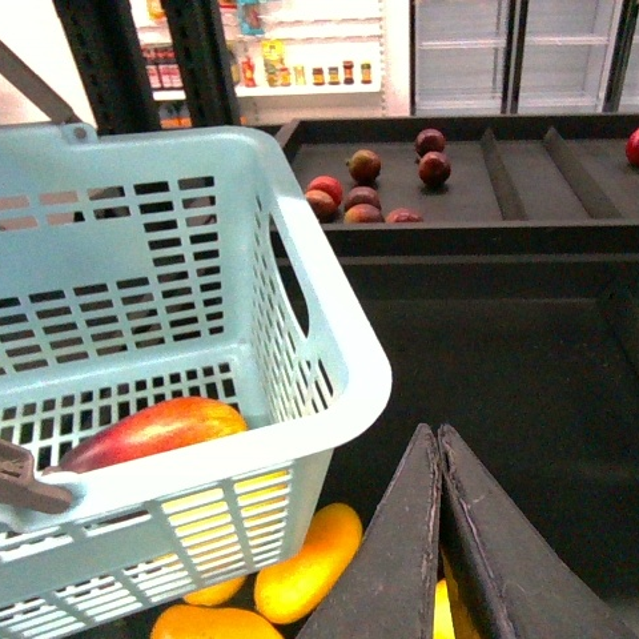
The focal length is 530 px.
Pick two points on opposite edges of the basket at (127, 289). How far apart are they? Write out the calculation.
True size ≈ 29.7 cm
Opposite edges: (178, 131), (178, 595)
Size in pixels = 595 - 131 = 464 px
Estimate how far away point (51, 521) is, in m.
0.160
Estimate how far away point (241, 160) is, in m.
0.380
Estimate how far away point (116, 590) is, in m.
0.273
